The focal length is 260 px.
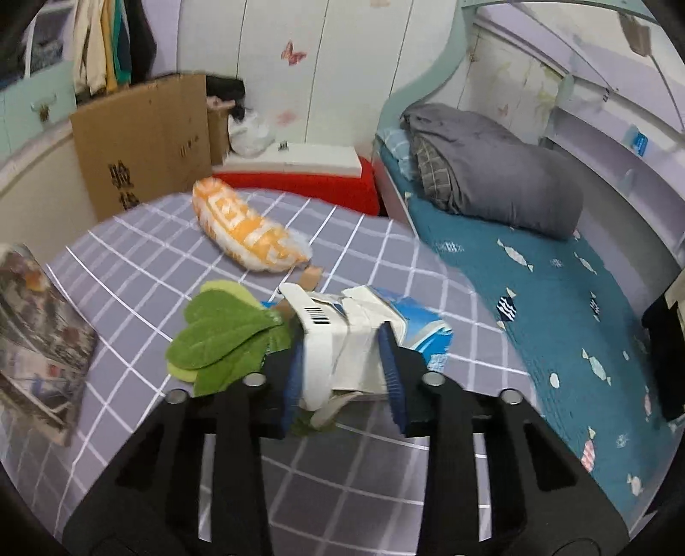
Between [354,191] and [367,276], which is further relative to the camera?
[354,191]

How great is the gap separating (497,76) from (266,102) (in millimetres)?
1294

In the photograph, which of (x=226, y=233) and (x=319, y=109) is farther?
(x=319, y=109)

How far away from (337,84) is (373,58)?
230mm

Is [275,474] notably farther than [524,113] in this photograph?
No

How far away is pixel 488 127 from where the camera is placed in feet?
3.487

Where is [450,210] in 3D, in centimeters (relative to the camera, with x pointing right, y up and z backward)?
(37.8, 19.1, -88.0)

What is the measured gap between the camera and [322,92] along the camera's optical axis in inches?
44.57

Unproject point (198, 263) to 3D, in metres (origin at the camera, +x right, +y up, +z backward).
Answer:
(-0.134, 0.000, -0.215)

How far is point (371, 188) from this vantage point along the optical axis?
3.806 ft

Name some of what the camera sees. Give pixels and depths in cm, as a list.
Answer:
- tabletop (150, 257): 21.0 cm
- crumpled white-and-blue carton (364, 338): 11.7 cm

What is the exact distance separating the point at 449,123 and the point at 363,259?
1.059m

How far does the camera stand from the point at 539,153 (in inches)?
33.85

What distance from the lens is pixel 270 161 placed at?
3.567ft

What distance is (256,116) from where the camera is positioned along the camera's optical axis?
1083mm

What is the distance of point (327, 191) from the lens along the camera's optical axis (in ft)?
3.770

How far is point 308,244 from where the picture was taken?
0.250 meters

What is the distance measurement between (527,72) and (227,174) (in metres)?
1.787
